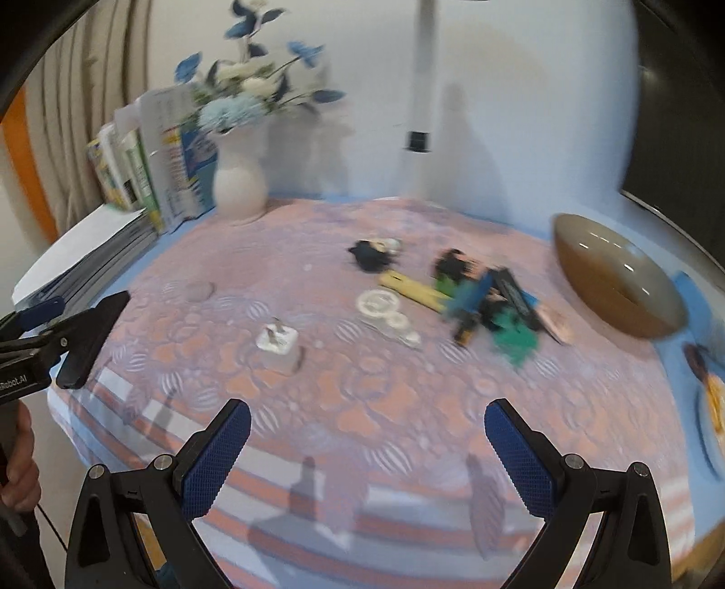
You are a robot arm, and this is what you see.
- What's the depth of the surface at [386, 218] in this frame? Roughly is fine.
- 405 millimetres
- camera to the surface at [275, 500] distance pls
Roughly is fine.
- 145 millimetres
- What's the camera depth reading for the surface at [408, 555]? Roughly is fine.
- 119 millimetres
